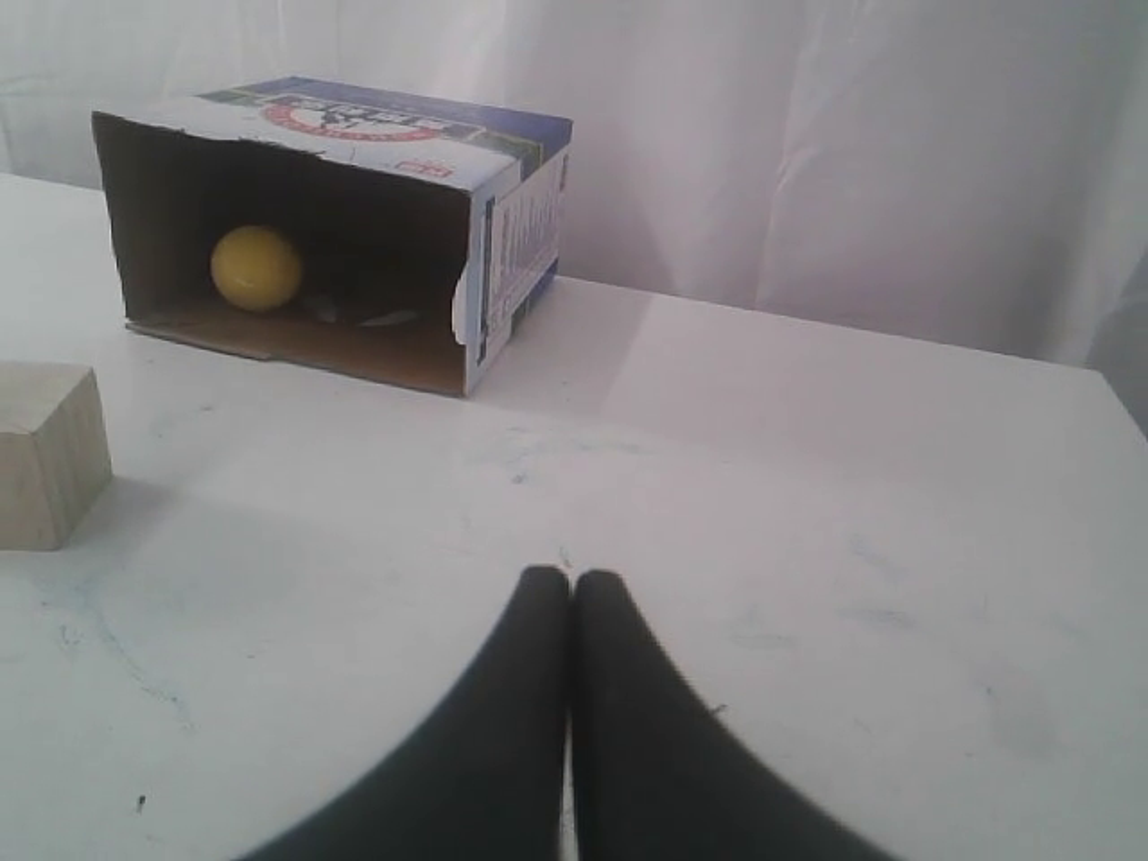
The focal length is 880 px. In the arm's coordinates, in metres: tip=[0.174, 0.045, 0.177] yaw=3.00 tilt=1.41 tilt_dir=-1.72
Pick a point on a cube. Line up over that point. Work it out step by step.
Cube: pixel (45, 454)
Where the gripper would land: below the image
Offset right in the image ~ -0.211 m
Offset up in the image ~ 0.231 m
Image right, in the arm's axes = (cos(yaw), sin(yaw)) = (cos(3.00), sin(3.00)) = (-0.990, 0.141)
Image up, in the arm's axes = (-sin(yaw), cos(yaw)) = (-0.141, -0.990)
Move = offset right * image right + offset up * image up = -0.211 * (-0.990, 0.141) + 0.231 * (-0.141, -0.990) = (0.176, -0.258) m
New position = tip + move = (0.174, 0.045) + (0.176, -0.258) = (0.350, -0.213) m
Length of the move = sqrt(0.176**2 + (-0.258)**2) = 0.312 m
Lined up before moving (within 0.02 m)? 0.312 >= 0.02, so no
